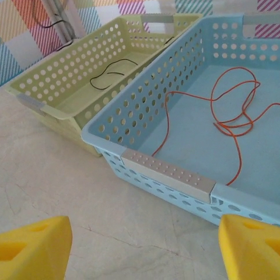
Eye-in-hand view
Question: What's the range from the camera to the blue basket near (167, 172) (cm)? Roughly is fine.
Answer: 17 centimeters.

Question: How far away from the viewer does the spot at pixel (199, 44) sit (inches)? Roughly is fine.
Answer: 15 inches.

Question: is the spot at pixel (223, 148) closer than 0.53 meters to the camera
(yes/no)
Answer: Yes.

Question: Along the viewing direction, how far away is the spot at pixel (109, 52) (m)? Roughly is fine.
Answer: 0.50 meters.

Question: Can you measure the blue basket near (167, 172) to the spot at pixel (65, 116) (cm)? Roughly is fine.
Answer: 15 centimeters.

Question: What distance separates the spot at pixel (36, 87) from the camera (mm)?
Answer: 412 millimeters.

